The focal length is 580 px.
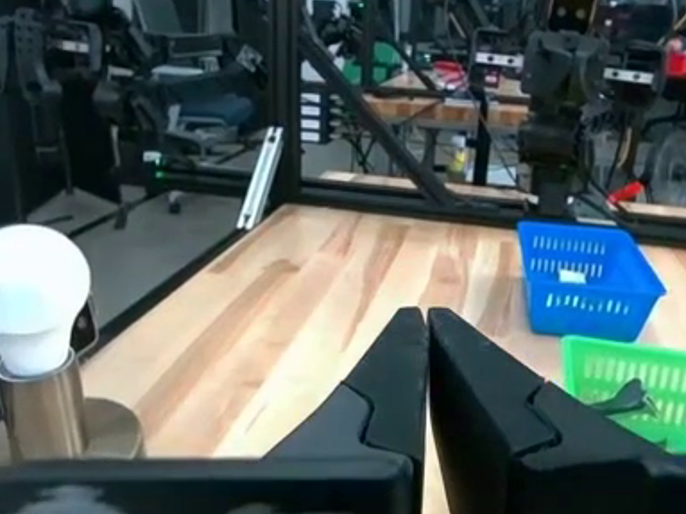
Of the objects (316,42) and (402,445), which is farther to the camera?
(316,42)

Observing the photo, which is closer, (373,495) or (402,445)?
(373,495)

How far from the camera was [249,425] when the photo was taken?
397 millimetres

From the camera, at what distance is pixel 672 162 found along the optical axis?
322.5cm

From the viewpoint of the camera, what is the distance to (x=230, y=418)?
403mm

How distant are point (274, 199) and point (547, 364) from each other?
46.3cm

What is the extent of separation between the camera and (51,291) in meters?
0.259

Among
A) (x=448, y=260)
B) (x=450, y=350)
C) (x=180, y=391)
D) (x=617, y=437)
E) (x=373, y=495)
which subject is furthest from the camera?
(x=448, y=260)

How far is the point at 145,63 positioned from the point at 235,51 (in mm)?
234

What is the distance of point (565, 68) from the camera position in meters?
0.526

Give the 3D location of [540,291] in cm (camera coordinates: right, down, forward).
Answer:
(16.8, 2.9, 48.7)

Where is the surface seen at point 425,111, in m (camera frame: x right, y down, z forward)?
(0.248, -0.434, 1.726)

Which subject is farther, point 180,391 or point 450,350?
point 180,391

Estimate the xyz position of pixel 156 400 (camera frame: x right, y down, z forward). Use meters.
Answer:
(-0.129, 0.100, 0.420)

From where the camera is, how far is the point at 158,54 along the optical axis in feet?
2.755

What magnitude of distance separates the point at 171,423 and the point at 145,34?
0.650 meters

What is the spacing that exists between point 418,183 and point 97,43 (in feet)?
1.619

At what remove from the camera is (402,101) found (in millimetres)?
1795

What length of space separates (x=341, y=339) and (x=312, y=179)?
1.321ft

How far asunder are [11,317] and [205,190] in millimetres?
626

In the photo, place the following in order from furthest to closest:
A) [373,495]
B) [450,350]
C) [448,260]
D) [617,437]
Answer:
[448,260] → [450,350] → [617,437] → [373,495]

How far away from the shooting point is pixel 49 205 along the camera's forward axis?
9.652ft

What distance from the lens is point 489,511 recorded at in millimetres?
70
